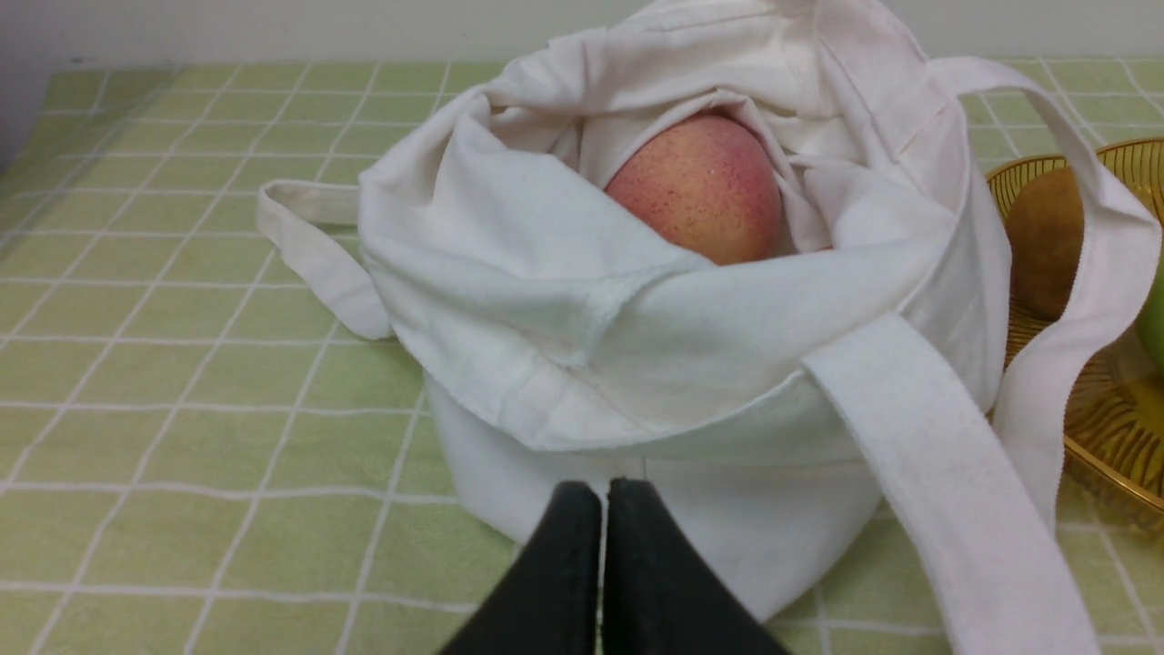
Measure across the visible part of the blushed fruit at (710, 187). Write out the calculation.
Actual size ≈ 6.4 cm
Edge pixels: (650, 141), (778, 239)
Size in pixels = √((778 − 650)² + (239 − 141)²) = 161 px
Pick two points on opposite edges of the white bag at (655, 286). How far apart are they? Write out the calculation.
Actual size ≈ 35.0 cm
Edge pixels: (260, 227), (1093, 353)
Size in pixels = √((1093 − 260)² + (353 − 227)²) = 842 px
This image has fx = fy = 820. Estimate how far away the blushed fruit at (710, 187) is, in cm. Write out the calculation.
Distance = focal length × actual size ÷ size in pixels = 820 × 6.4 ÷ 161 = 32.6 cm
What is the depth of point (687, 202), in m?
0.313
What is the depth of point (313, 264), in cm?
37.8
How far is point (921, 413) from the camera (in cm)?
16.5
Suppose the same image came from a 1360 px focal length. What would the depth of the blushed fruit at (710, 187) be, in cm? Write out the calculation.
Distance = focal length × actual size ÷ size in pixels = 1360 × 6.4 ÷ 161 = 54.1 cm
